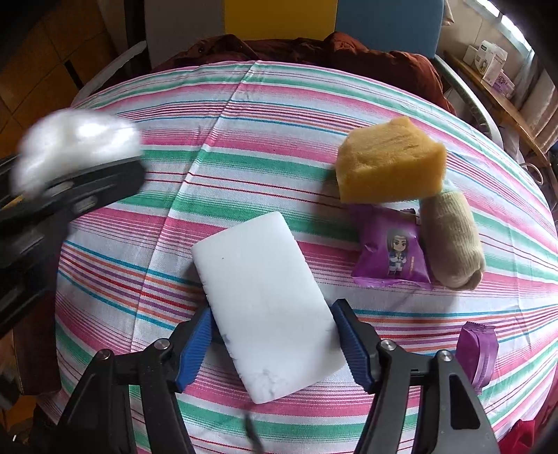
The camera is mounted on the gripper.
For an arm entering from the left edge of the camera's view, which of the yellow sponge wedge or the white rectangular foam block at (265,300) is first in line?
the white rectangular foam block

To slide the sock at (451,237) until it touches the white rectangular foam block at (265,300), which way, right or left, must the sock at (451,237) be pushed as seen in the image?
left

Where, left or right, would the sock at (451,237) be in a left-right mirrored copy of the picture?
left

